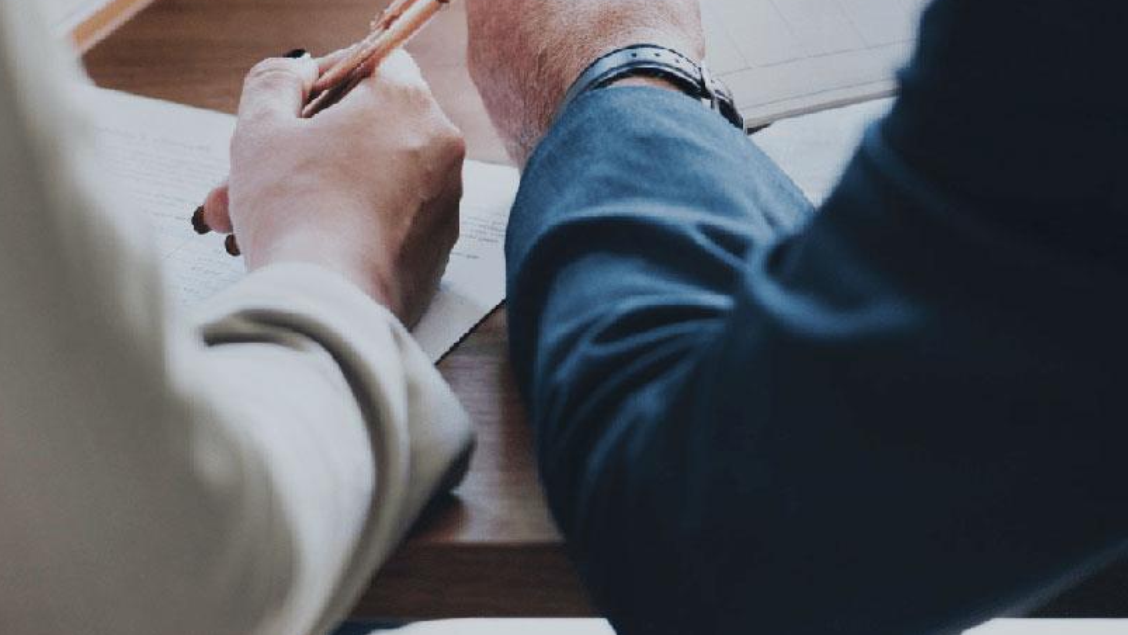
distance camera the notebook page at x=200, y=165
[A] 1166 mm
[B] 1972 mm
[A] 1166 mm
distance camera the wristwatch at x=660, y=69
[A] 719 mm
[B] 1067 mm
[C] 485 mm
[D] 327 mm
[B] 1067 mm
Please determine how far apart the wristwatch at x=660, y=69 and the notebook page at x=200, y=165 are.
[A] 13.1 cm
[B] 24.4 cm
[B] 24.4 cm
